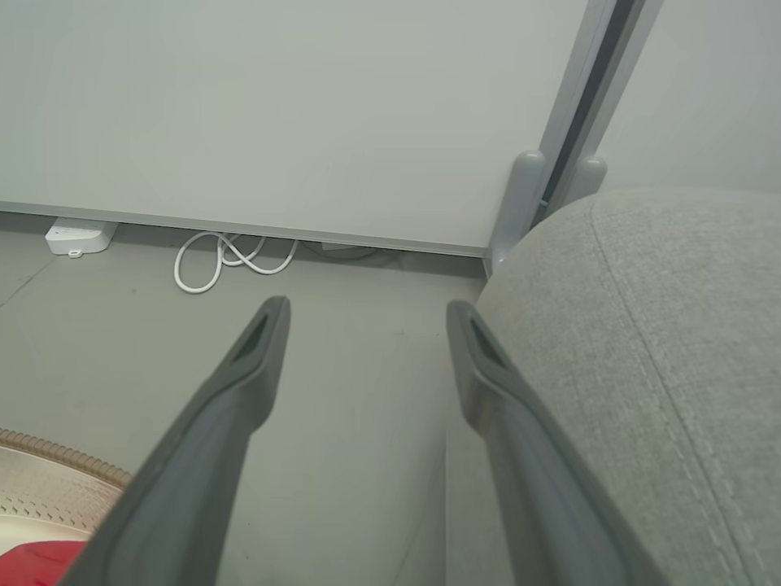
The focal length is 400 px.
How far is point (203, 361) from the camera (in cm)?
53.6
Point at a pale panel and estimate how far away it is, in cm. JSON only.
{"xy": [220, 105], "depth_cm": 50.9}
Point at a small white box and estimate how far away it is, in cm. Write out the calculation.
Position in the image: (79, 236)
Opposite edges: (45, 236), (109, 241)
Size in pixels = sqrt((109 - 45)^2 + (241 - 236)^2) = 64 px
Physical size: about 10.3 cm
Depth = focal length * physical size / size in pixels = 400 * 10.3 / 64 = 64.4 cm
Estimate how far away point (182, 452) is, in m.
0.07
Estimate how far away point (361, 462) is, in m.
0.45
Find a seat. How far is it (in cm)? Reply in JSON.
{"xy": [707, 367], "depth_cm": 13.7}
